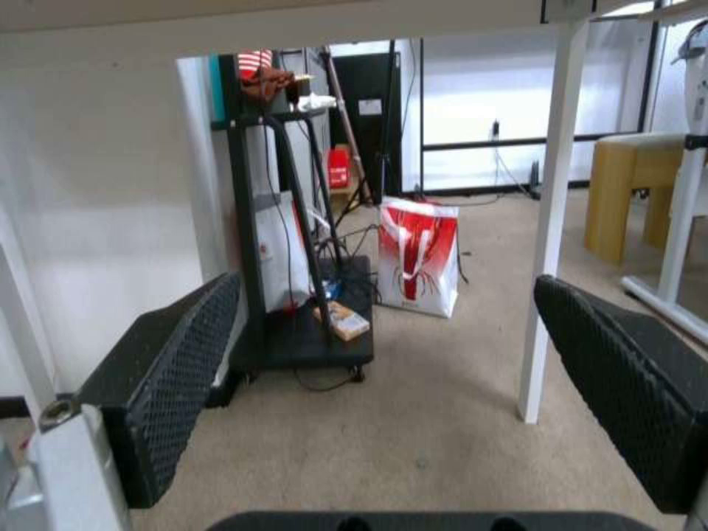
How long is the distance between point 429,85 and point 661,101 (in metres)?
1.589

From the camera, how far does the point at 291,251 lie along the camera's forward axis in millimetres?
1130

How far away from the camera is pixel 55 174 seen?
838 millimetres

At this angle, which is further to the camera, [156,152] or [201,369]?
[156,152]

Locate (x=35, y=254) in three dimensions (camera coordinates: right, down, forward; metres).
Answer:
(-0.806, -0.029, 0.892)

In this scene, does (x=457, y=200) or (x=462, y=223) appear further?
(x=457, y=200)

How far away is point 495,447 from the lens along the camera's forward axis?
830 mm

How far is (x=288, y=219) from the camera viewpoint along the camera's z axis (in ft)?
3.666

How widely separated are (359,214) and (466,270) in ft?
3.327

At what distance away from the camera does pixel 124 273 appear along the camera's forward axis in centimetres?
90.4

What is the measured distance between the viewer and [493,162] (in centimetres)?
289.0

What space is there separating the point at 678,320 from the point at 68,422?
1.593 metres

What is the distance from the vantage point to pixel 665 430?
0.237ft

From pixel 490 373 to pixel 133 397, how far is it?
1.097m

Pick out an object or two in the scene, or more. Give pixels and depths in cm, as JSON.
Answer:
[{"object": "black cart", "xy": [295, 325], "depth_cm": 117.1}]

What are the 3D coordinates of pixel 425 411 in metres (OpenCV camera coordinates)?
(0.183, 0.279, 0.940)

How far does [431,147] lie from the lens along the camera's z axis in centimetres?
267.1

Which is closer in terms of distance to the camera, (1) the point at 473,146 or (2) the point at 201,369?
(2) the point at 201,369
